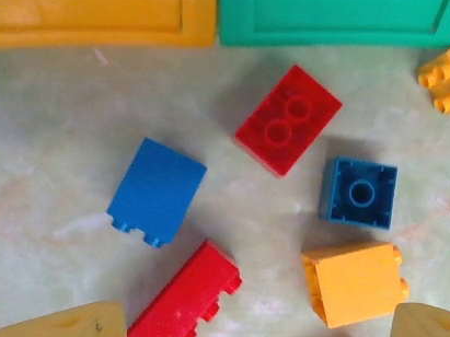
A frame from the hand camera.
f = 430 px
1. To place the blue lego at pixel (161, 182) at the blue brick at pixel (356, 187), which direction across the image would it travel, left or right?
right
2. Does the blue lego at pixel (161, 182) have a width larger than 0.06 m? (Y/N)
N
